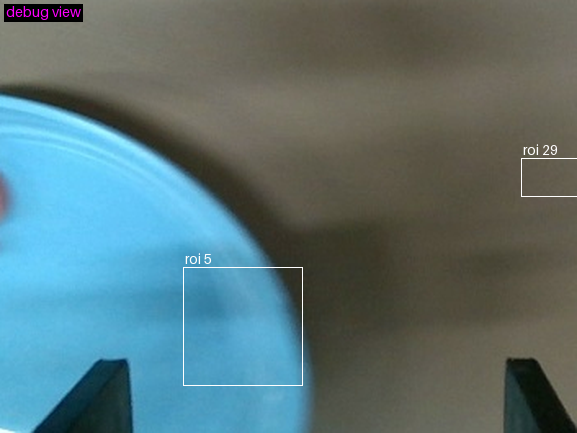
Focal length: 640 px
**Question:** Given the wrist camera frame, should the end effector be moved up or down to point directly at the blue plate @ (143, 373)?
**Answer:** down

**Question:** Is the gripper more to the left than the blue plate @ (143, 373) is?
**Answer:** nope

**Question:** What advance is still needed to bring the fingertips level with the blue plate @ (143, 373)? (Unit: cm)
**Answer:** 6.1 centimeters

